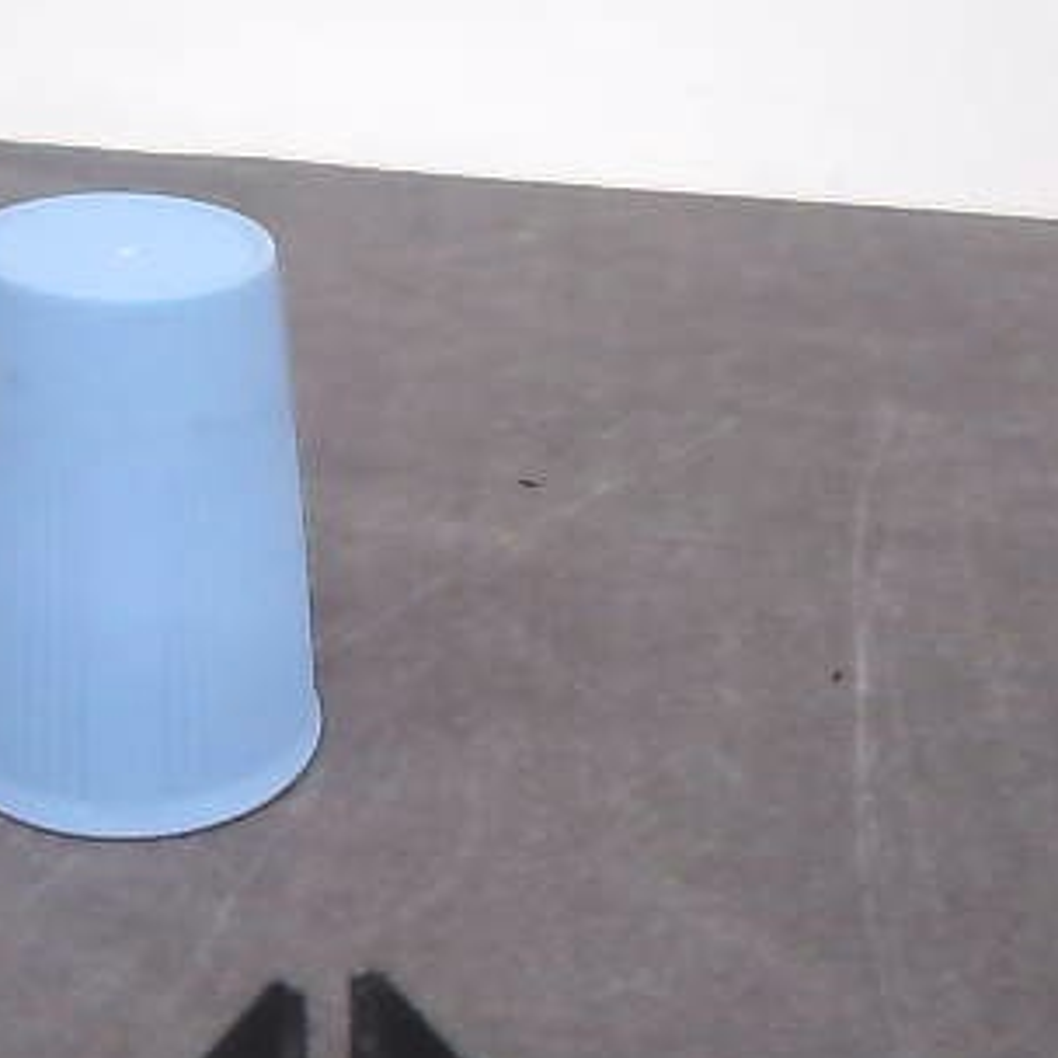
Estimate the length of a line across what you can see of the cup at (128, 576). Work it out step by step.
Actual size ≈ 12.5 cm
Edge pixels: (128, 193), (128, 837)
Size in the image = 837 - 193 = 644 px
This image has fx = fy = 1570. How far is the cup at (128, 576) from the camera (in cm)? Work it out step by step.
Distance = focal length * actual size / size in the image = 1570 * 12.5 / 644 = 30.5 cm
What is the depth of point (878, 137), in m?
0.681
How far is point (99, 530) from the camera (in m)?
0.286
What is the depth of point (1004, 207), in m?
0.694
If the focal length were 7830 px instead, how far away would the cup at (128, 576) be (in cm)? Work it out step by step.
Distance = focal length * actual size / size in the image = 7830 * 12.5 / 644 = 152.0 cm
